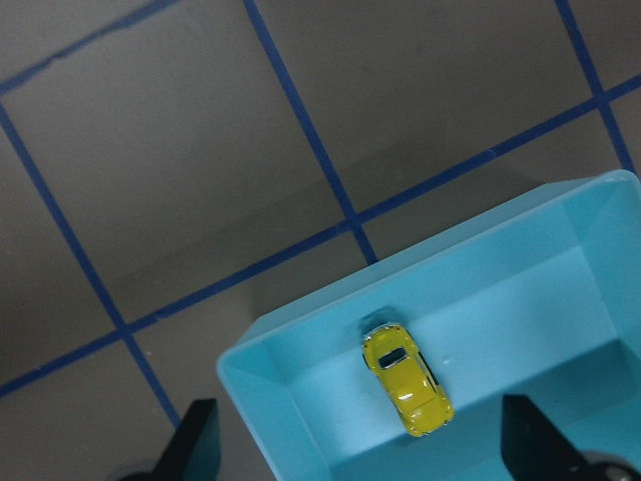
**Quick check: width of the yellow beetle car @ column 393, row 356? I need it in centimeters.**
Probably around 4.1 cm.

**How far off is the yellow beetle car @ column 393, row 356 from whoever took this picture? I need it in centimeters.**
Roughly 40.5 cm.

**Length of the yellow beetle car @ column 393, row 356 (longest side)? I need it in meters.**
Around 0.103 m, longest side.

